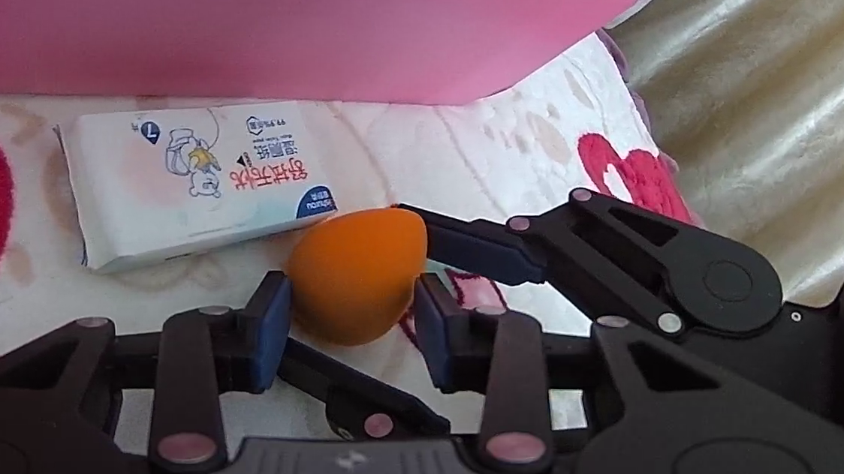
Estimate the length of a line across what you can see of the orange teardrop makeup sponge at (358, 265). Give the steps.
Actual span ≈ 3.7 cm
Opposite edges: (348, 214), (373, 339)
Apparent span = √((373 - 348)² + (339 - 214)²) = 127 px
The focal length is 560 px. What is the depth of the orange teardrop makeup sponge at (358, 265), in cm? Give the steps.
Distance = focal length · actual span / apparent span = 560 · 3.7 / 127 = 16.3 cm
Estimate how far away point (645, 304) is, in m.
0.153
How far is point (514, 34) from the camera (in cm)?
22.8
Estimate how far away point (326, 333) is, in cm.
15.4
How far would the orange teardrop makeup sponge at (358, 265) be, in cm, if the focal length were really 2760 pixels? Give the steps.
Distance = focal length · actual span / apparent span = 2760 · 3.7 / 127 = 80.4 cm
